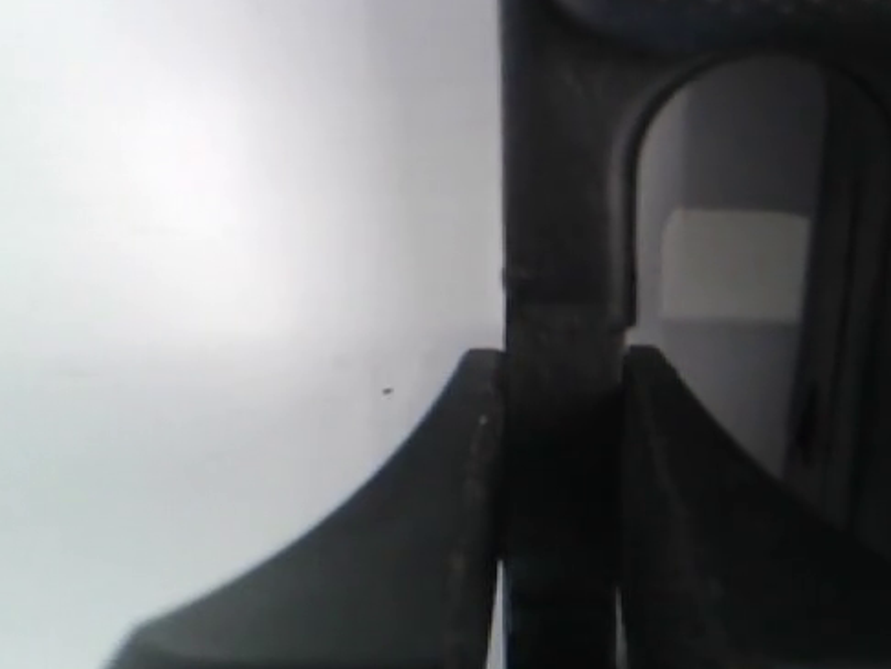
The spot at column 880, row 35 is 0.050 m above the table.
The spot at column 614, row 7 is 0.050 m above the table.
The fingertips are 0.023 m off the table.
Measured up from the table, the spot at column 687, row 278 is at 0.000 m.
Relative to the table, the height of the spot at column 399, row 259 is 0.000 m.
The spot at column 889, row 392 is 0.038 m above the table.
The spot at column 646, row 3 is 0.051 m above the table.
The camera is 0.126 m above the table.
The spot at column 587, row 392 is 0.036 m above the table.
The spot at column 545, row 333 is 0.037 m above the table.
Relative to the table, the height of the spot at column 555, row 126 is 0.038 m.
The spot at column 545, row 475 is 0.037 m above the table.
